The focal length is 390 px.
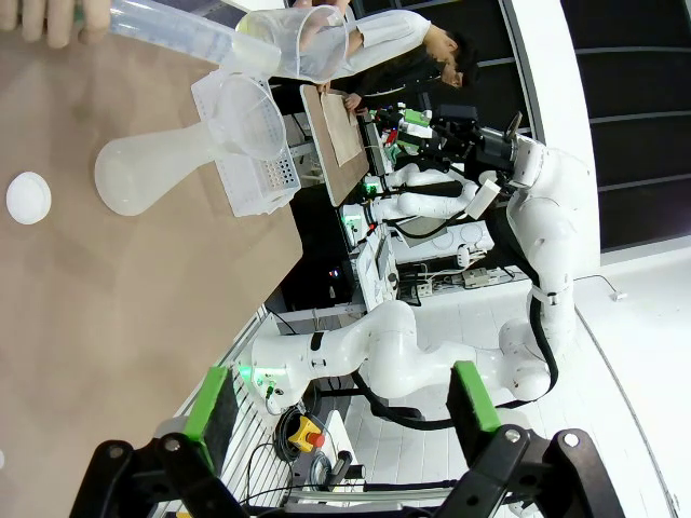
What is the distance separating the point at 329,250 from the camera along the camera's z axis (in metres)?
2.152

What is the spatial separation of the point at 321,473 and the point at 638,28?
555.9 centimetres

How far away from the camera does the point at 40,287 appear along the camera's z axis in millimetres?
310

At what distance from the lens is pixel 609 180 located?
413.4 cm

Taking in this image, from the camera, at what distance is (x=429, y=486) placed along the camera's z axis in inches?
51.42

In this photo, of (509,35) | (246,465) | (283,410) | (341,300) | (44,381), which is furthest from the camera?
(509,35)

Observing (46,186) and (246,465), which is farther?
(246,465)

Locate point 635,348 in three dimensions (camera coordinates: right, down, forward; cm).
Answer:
(287.0, 80.7, 301.9)

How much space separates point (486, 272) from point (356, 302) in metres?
3.108

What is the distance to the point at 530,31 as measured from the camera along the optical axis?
141.07 inches

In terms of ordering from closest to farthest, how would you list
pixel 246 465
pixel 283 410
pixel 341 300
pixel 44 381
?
pixel 44 381, pixel 246 465, pixel 283 410, pixel 341 300

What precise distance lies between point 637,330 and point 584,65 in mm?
3100

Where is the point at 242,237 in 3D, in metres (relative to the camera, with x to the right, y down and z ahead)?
(-0.195, -0.054, 0.734)

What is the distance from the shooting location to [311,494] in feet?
2.931

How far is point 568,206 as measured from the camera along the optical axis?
1.919ft

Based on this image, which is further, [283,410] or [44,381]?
[283,410]

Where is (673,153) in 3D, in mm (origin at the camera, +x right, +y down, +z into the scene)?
(4401, -1498, 3698)

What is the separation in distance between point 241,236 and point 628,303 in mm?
4539

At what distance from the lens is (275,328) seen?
40.29 inches

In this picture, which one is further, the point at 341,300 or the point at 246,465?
the point at 341,300

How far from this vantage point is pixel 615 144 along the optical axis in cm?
390.6

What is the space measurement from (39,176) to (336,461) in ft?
3.606

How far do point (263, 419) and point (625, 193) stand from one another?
524.9 cm
